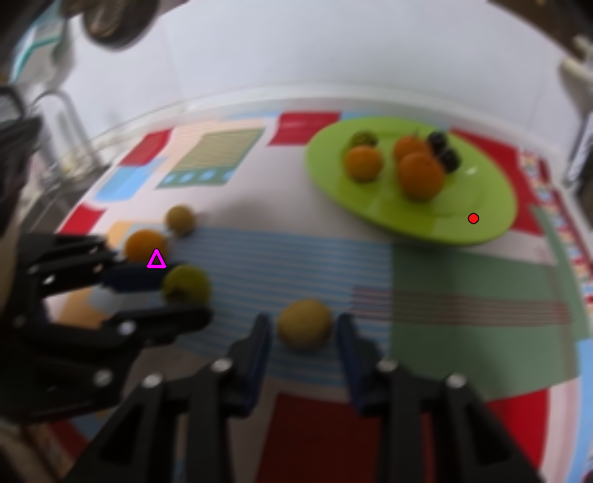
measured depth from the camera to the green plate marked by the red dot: 149 millimetres
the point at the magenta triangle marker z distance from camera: 158 millimetres
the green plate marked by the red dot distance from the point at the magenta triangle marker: 246 millimetres
